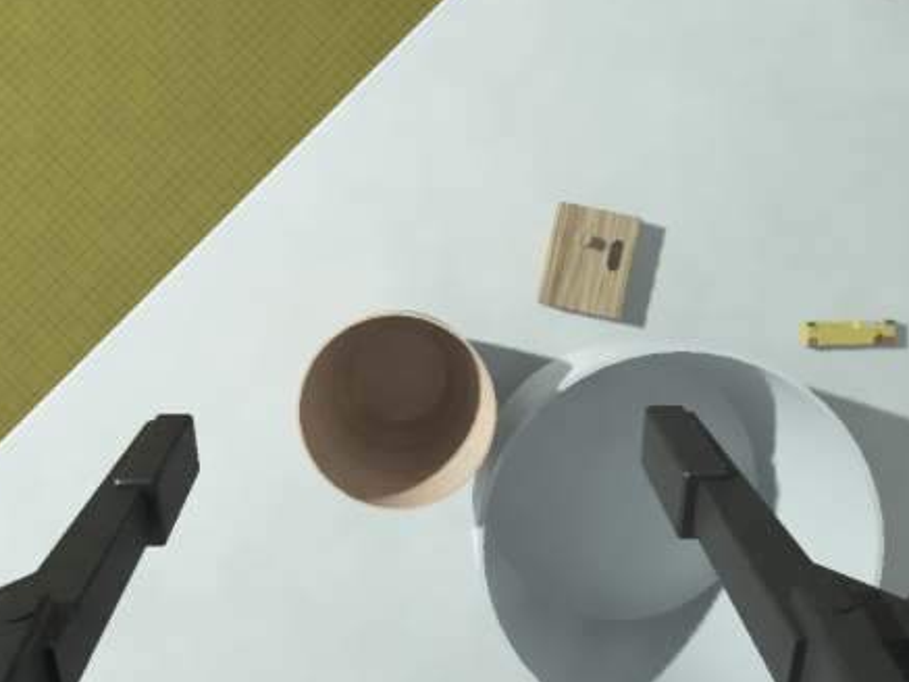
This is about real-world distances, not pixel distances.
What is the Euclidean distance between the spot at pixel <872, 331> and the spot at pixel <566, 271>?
about 18.3 centimeters
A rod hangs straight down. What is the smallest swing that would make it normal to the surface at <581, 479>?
about 0°
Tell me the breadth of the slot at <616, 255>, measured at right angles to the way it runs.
about 0.9 centimeters
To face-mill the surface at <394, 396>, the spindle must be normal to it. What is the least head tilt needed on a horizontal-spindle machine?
about 90°
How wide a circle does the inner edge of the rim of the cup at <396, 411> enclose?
about 8.5 centimeters
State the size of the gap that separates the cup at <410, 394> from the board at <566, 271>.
about 5.9 centimeters
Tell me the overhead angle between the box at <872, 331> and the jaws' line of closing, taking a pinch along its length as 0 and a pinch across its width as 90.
about 0°
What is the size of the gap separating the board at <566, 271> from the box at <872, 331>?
about 10.8 centimeters
